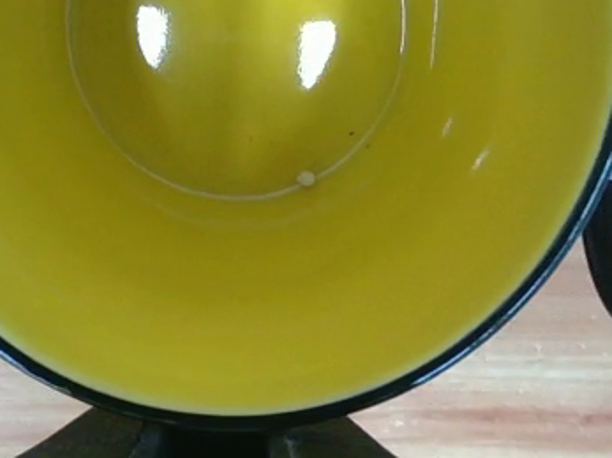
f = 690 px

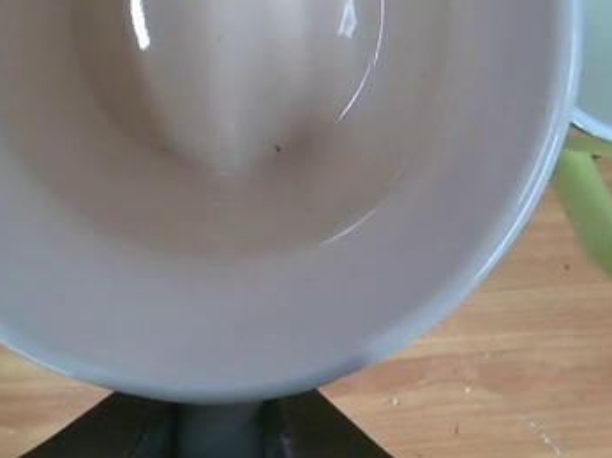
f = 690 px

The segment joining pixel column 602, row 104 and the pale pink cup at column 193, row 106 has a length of 89 mm.
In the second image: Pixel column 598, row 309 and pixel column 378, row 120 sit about 184 mm from each other.
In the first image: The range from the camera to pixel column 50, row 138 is 112 mm.
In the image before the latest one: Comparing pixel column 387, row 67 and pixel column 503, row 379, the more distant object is pixel column 503, row 379.
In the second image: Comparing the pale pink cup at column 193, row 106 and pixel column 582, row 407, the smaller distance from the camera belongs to the pale pink cup at column 193, row 106.
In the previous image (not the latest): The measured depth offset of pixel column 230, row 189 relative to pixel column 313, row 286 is 31 mm.
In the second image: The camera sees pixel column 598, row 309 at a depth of 275 mm.
